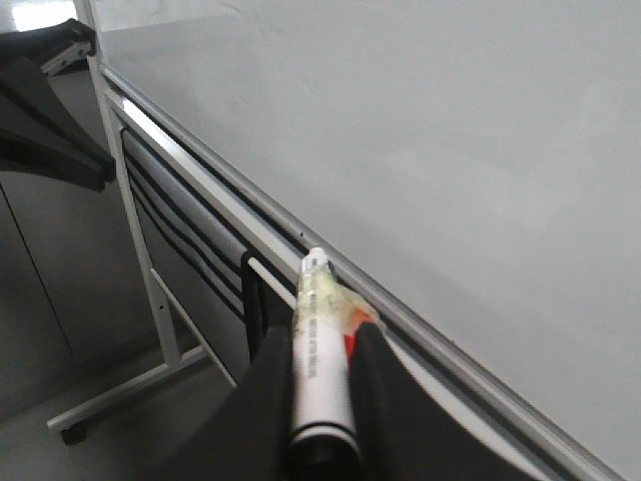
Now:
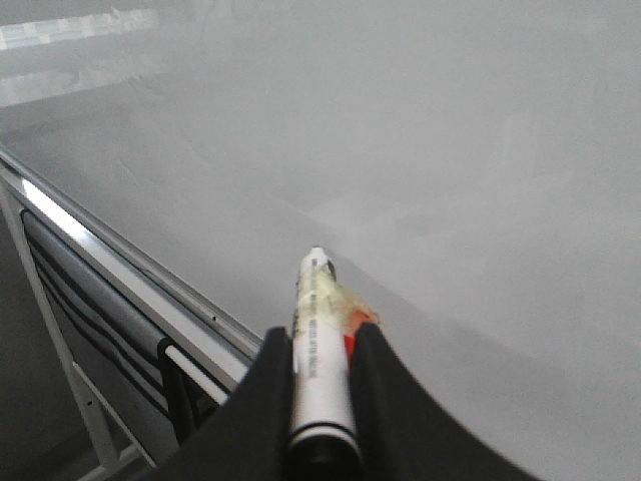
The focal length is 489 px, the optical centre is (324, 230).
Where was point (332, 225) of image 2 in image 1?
[424, 161]
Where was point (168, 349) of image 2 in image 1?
[250, 260]
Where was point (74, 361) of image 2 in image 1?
[153, 267]
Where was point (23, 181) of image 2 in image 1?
[125, 101]
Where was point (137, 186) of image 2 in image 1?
[244, 114]
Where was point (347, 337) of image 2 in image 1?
moved
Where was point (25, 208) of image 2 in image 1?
[126, 127]
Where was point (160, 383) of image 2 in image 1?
[239, 289]
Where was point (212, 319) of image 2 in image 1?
[300, 234]
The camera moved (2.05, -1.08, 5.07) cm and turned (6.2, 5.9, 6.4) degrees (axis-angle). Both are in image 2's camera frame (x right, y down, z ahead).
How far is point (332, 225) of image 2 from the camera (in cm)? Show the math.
Same point in image 1: (424, 161)
Lens distortion: small
Corrected for the turn = (424, 161) rotated by (-6.2, -5.9, -6.4) degrees = (367, 207)
Shift in x = 367 - 332 = 35 px
Pixels from centre = 367 - 324 = 43 px
Depth = (focal length * move right - pixels from centre * move ahead) / shift = (489 * 2.05 - 43 * 5.07) / 35 = (1002.45 - 218.01) / 35 = 784.44 / 35 = 22.4 cm
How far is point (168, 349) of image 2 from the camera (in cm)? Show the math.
Same point in image 1: (250, 260)
Lens distortion: small
Corrected for the turn = (250, 260) rotated by (-6.2, -5.9, -6.4) degrees = (203, 326)
Shift in x = 203 - 168 = 35 px
Pixels from centre = 203 - 324 = -121 px
Depth = (focal length * move right - pixels from centre * move ahead) / shift = (489 * 2.05 - (-121) * 5.07) / 35 = (1002.45 - (-613.47)) / 35 = 1615.92 / 35 = 46.2 cm
